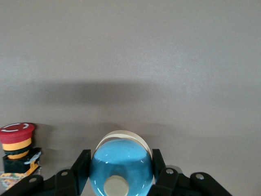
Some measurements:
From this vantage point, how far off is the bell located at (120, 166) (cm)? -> 12.6 cm
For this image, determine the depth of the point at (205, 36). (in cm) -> 19.7 cm
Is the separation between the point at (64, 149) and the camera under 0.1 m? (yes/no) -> no
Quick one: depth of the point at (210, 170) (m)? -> 0.216 m
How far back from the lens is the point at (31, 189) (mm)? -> 96 mm
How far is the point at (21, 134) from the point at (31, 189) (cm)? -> 11.5 cm
